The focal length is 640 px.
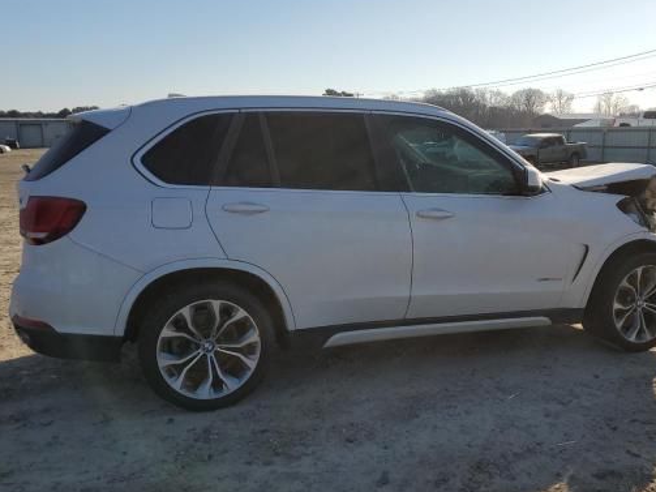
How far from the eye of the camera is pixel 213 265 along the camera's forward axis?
12.7 ft

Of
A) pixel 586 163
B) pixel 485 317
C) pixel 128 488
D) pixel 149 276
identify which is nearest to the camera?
pixel 128 488

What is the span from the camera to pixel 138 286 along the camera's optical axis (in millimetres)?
3774

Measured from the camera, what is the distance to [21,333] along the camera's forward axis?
155 inches

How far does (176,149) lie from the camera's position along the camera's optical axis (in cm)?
395

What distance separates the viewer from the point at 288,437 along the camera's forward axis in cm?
369

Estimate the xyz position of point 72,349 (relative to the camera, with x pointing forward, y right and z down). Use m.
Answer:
(3.82, -1.51, 0.61)

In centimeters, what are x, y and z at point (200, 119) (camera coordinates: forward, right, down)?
(404, -80, -79)

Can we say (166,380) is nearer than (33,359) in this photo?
Yes

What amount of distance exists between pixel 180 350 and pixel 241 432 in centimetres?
65

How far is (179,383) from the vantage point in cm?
397

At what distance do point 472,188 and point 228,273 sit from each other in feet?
5.85

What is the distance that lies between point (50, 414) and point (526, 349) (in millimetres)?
3494

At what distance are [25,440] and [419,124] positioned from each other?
125 inches

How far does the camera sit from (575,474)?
322 cm

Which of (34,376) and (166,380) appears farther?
(34,376)

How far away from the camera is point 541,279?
179 inches

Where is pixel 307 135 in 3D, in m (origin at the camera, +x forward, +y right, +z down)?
(4.20, -0.14, -0.73)

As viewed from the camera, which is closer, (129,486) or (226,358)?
(129,486)

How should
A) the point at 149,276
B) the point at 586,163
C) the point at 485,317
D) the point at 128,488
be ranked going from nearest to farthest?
the point at 128,488 → the point at 149,276 → the point at 485,317 → the point at 586,163

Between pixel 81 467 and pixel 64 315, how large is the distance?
0.88 metres

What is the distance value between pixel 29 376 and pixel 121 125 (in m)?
2.03

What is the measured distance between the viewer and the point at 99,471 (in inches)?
132
